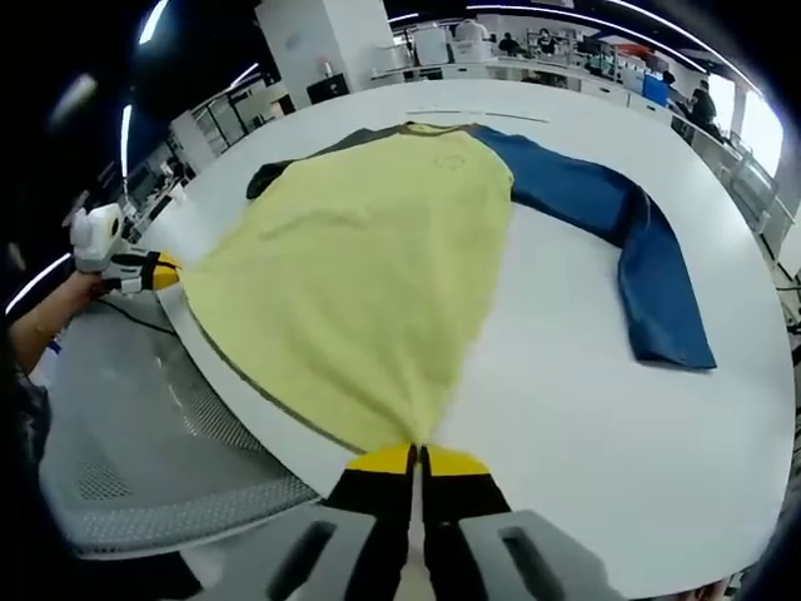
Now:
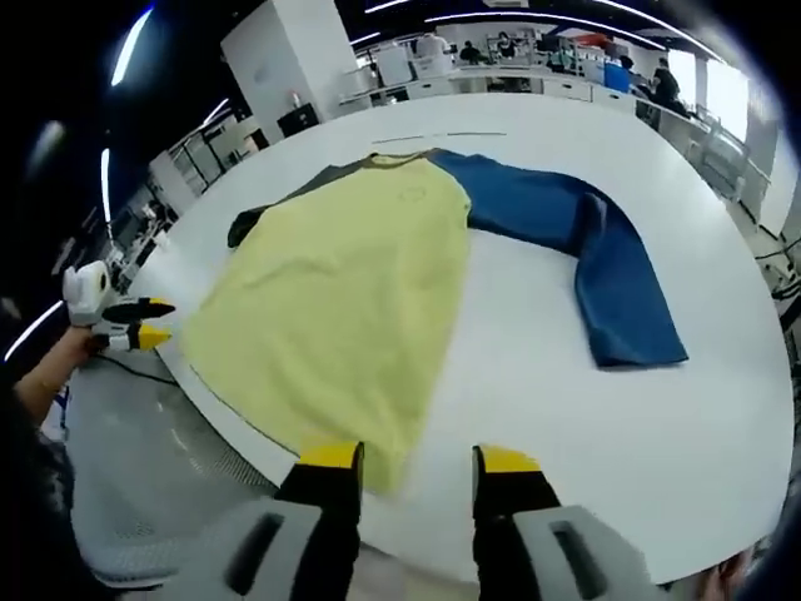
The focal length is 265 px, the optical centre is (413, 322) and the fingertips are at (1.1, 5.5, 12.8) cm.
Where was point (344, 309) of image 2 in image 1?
[371, 264]
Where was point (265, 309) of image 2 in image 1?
[282, 259]
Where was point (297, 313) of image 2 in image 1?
[317, 264]
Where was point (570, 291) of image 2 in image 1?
[612, 279]
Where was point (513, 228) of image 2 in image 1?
[557, 208]
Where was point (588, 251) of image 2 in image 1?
[633, 240]
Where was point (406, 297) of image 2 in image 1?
[440, 260]
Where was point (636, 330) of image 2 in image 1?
[674, 328]
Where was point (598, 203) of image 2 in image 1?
[645, 197]
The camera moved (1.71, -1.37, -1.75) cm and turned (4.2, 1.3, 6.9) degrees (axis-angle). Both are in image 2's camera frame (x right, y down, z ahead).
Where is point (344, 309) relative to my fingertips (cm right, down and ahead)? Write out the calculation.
In image 1: (371, 264)
Lens distortion: small
Corrected for the turn = (371, 264) rotated by (-4.2, -1.3, -6.9) degrees = (360, 290)
Disparity in y = 290 - 309 = -19 px
Pixels from centre = 290 - 322 = -32 px
Depth = (focal length · move down - pixels from centre · move ahead) / disparity = (265 · (-1.37) - (-32) · (-1.75)) / (-19) = (-363.05 - 56) / (-19) = -419.05 / (-19) = 22.1 cm
Right of the camera = (x - centre x) · depth / focal length = (344 - 413) · 22.1 / 265 = -5.8 cm
Down from the camera = (y - centre y) · depth / focal length = (309 - 322) · 22.1 / 265 = -1.1 cm
Offset = (right, down, depth) - fingertips = (-5.8, -1.1, 22.1) - (1.1, 5.5, 12.8) = (-6.9, -6.6, 9.3) cm
Would the fingertips close on that exact spot? no
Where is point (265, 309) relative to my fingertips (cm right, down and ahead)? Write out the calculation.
In image 1: (282, 259)
Lens distortion: too large to triangulate
Estimated depth ≈ 24.5 cm
Right of the camera ≈ -15.3 cm
Down from the camera ≈ -1.4 cm
Offset = (right, down, depth) - fingertips = (-15.3, -1.4, 24.5) - (1.1, 5.5, 12.8) = (-16.4, -6.9, 11.7) cm
Would the fingertips close on that exact spot? no
